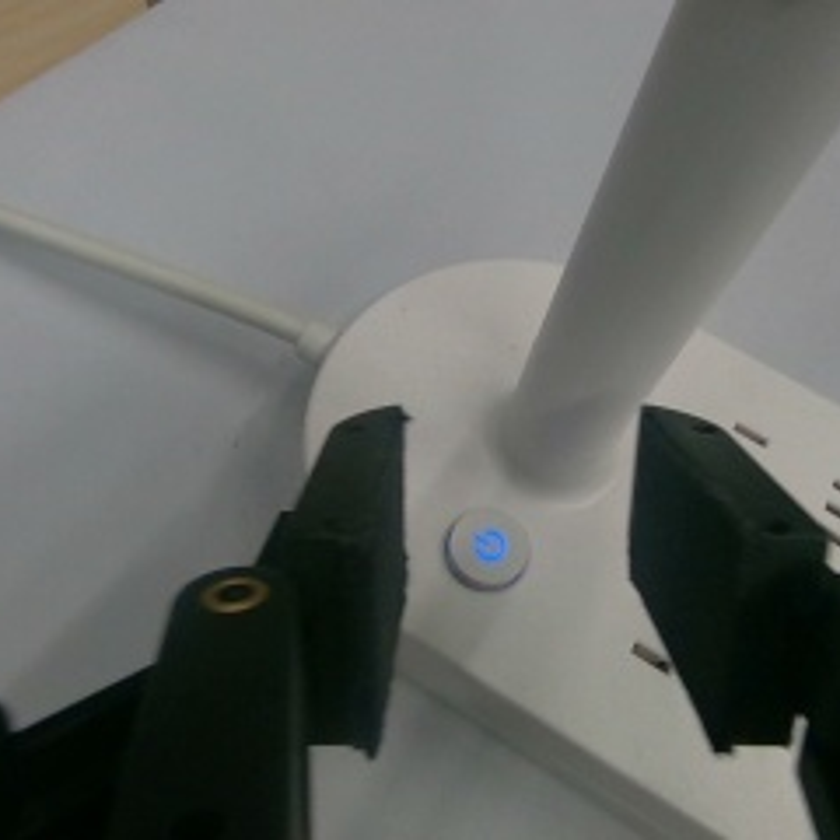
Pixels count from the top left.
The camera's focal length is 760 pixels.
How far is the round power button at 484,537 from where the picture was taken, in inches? around 5.7 inches
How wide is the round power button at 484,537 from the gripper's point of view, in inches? around 0.6 inches
